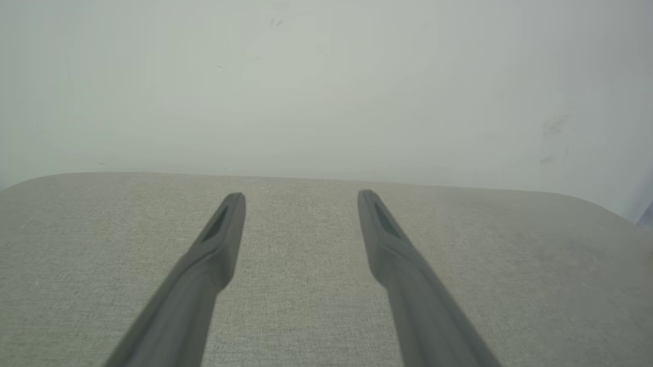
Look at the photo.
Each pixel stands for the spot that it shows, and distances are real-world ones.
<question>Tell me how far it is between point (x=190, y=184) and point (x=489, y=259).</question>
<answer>About 0.423 metres.</answer>
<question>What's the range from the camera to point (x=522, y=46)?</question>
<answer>The camera is 0.627 metres from point (x=522, y=46).</answer>
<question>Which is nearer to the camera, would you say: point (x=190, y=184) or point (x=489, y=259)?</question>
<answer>I'd say point (x=489, y=259).</answer>
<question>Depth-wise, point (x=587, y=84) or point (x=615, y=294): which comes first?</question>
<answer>Point (x=615, y=294) is nearer the lens.</answer>
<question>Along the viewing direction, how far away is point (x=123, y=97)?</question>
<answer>It's 0.555 metres away.</answer>
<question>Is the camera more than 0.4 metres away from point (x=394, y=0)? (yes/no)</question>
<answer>Yes</answer>
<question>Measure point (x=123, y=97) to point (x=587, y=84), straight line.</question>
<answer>Approximately 1.072 metres.</answer>
